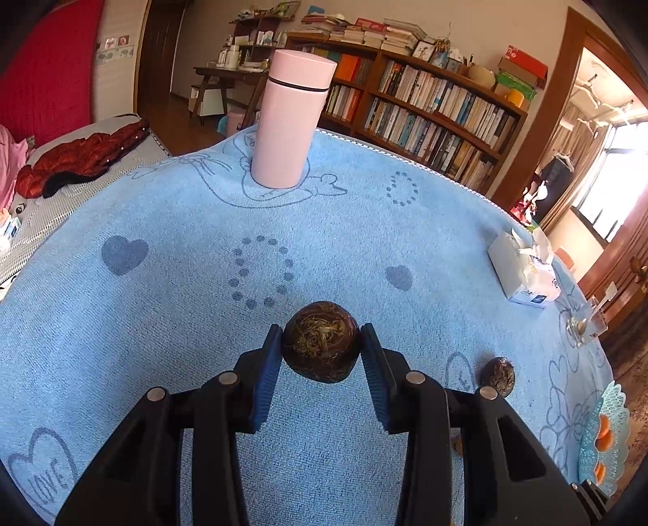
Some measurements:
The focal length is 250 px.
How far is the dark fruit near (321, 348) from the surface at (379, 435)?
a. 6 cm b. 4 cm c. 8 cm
c
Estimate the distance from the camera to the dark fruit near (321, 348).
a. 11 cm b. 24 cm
a
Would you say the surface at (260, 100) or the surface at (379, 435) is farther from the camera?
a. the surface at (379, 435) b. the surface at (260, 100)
b
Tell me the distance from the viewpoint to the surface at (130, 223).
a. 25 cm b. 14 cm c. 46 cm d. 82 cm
b
